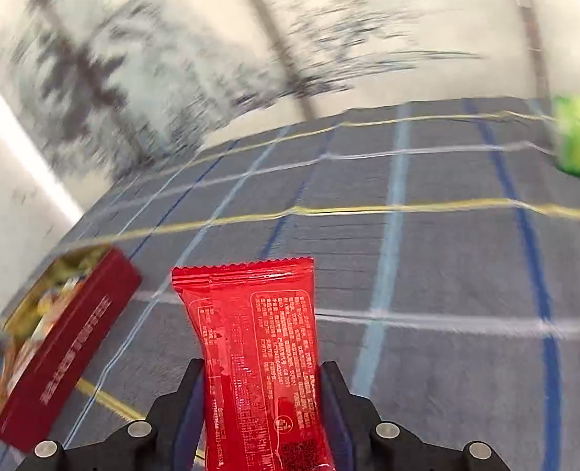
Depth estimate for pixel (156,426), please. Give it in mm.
67 mm.
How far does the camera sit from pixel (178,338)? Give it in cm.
20.7 cm.
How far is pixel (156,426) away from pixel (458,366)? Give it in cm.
12.7 cm.
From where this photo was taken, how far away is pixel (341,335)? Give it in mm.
163 mm.
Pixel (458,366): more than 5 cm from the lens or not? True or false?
True.
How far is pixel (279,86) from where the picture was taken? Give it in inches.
25.1 in.
